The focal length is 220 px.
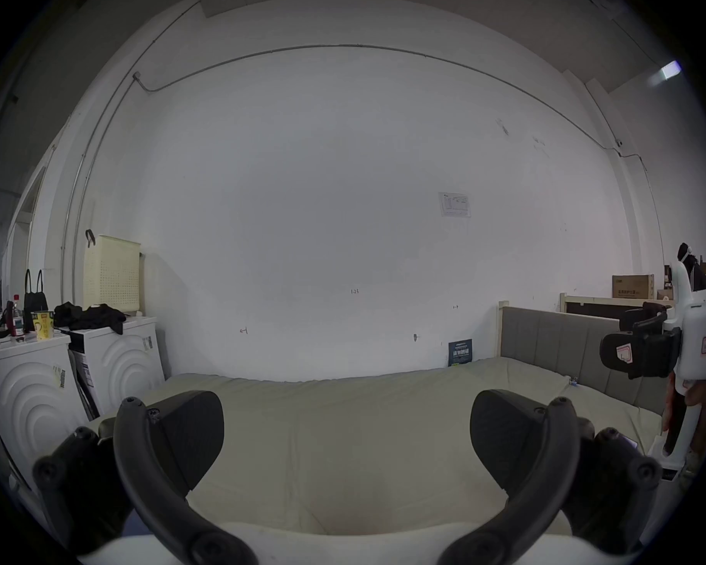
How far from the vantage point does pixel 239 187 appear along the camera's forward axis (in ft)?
3.760

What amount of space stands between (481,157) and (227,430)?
212.5cm

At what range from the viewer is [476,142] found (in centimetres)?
127.9

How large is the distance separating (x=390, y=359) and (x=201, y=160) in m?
1.805

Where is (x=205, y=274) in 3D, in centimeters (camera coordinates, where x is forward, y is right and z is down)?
(112.1, -87.9, -5.0)

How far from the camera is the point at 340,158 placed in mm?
1197

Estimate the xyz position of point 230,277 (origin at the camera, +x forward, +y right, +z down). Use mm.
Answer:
(1135, -700, -30)

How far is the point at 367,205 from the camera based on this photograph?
1.204 meters

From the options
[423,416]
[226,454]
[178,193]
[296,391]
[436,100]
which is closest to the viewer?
[226,454]

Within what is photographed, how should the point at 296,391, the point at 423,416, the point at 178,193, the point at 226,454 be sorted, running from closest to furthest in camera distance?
the point at 226,454 < the point at 423,416 < the point at 296,391 < the point at 178,193

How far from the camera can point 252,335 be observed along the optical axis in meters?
1.138

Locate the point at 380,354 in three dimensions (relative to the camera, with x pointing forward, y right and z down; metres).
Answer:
(1.194, 0.157, 0.408)

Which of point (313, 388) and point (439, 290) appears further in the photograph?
point (439, 290)

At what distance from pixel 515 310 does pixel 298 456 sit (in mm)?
1282

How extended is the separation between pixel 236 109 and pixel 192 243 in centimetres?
106.3

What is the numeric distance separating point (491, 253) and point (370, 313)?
89.8cm

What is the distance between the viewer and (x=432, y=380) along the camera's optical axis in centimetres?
97.4

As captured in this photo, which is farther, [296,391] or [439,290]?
[439,290]

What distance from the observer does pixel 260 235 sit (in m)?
1.153

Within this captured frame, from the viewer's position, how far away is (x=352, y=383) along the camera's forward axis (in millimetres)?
1015

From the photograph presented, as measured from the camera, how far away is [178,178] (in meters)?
1.107

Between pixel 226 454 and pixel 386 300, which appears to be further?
pixel 386 300

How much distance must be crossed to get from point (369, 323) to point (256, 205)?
945mm
